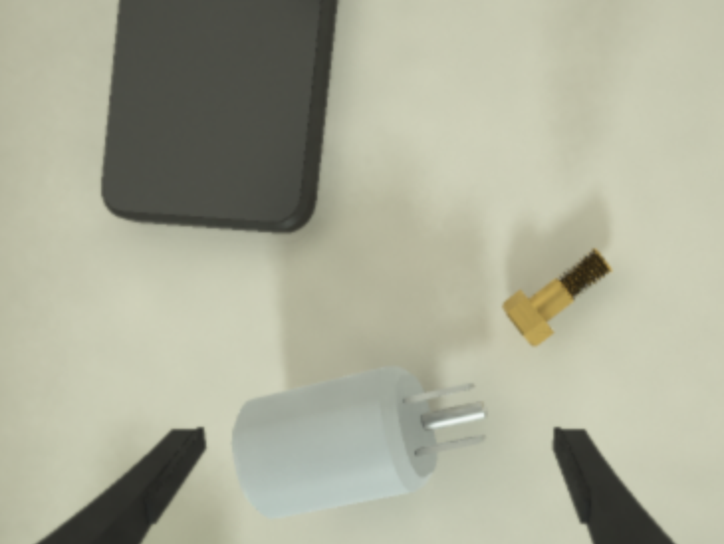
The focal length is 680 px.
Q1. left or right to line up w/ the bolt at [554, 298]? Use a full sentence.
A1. To line up with the bolt at [554, 298], the gripper must shift right.

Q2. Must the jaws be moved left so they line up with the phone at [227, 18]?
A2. yes

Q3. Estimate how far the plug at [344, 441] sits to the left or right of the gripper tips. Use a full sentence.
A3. To line the gripper up with the plug at [344, 441], it needs to move 0.9 cm to the left.

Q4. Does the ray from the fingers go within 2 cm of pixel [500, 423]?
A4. no

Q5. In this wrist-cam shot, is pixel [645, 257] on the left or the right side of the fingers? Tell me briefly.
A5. Pixel [645, 257] is positioned to the gripper's right.

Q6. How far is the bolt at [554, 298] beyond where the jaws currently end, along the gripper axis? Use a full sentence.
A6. The approach depth from the fingertips to the bolt at [554, 298] is about 4.0 cm.

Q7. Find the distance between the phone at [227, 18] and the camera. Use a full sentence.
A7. Looking through the camera, the phone at [227, 18] is about 19.3 cm away.

